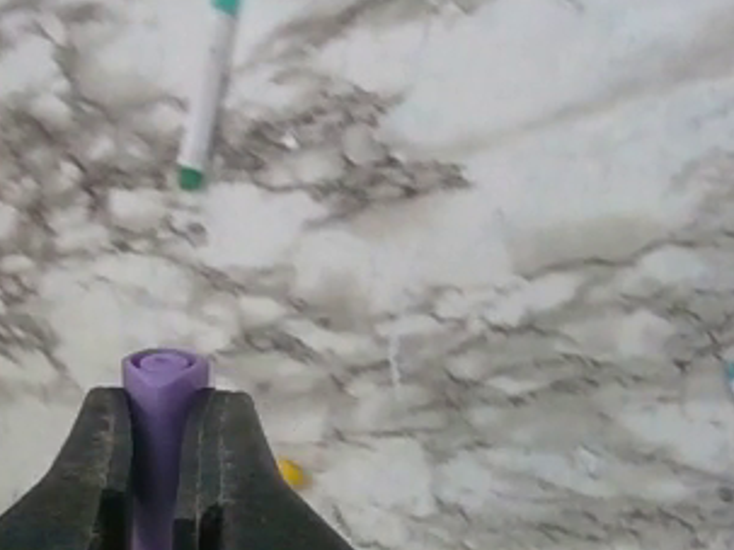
Which object lies further away from the lens, the teal-capped pen near (211, 69) or the surface at (199, 466)?
The teal-capped pen near (211, 69).
Could you check if the pale purple pen cap near (165, 381) is closer to the camera than 50 millimetres? True or false?
False.
distance from camera to the surface at (425, 165)?
426 millimetres.
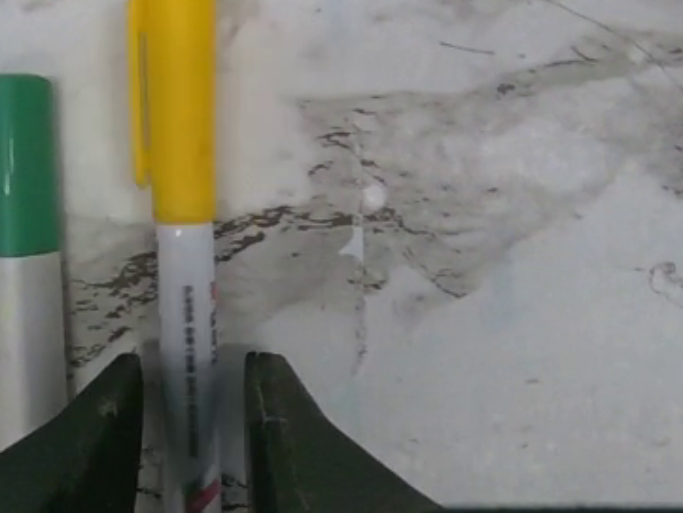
Could you check if the green-capped pen near (29, 345) is closer to the camera than 100 millimetres? True or false?
False.
distance from camera to the yellow-capped pen near (188, 298)?
140 millimetres.
